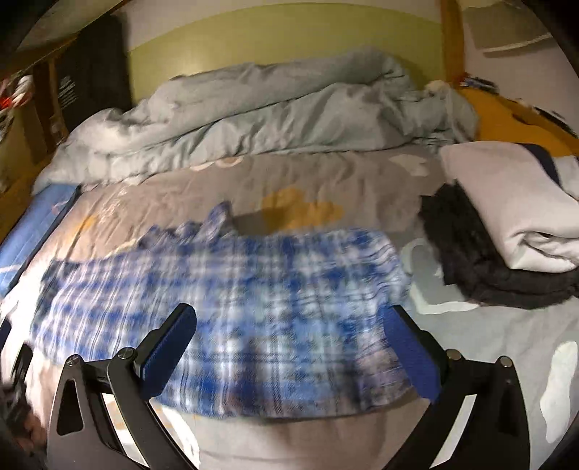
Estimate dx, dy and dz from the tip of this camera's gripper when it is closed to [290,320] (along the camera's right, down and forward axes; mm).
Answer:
(1, 29, 48)

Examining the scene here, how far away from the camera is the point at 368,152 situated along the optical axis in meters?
0.51

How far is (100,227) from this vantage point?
0.41 meters

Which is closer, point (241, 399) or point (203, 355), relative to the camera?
point (241, 399)

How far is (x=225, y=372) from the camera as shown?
149mm

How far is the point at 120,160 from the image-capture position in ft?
1.75

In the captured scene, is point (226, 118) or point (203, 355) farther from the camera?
point (226, 118)

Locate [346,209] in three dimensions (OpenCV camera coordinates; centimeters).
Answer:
(9.4, -5.2, 34.4)

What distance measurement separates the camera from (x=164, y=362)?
0.07 metres

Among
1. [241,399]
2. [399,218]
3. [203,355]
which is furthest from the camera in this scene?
[399,218]

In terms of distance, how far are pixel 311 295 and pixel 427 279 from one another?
0.14 m

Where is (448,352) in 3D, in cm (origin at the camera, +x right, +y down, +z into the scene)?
(6.2, 4.3, 6.1)

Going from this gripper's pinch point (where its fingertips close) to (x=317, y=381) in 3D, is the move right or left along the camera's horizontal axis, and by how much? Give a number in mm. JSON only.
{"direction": "right", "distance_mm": 21}

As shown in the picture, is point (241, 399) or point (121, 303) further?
point (121, 303)

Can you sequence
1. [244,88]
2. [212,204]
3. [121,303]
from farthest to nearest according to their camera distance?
[244,88] > [212,204] > [121,303]

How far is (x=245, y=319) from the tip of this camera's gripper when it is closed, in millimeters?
69

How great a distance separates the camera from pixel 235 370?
148 mm

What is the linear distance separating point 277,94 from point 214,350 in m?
0.58

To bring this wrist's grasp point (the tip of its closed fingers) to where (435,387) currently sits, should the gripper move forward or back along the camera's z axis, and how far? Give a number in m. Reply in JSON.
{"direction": "back", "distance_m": 0.078}

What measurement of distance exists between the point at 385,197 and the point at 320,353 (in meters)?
0.30

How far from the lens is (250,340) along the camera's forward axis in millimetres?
163

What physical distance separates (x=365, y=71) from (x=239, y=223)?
0.65 m

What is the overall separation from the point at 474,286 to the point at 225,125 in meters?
0.60

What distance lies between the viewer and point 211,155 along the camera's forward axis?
1.735 ft

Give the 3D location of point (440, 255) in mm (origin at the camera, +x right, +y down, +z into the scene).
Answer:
(190, 18, 229)

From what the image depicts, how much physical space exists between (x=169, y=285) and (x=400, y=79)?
0.93m

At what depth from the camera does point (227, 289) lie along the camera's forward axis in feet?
0.70
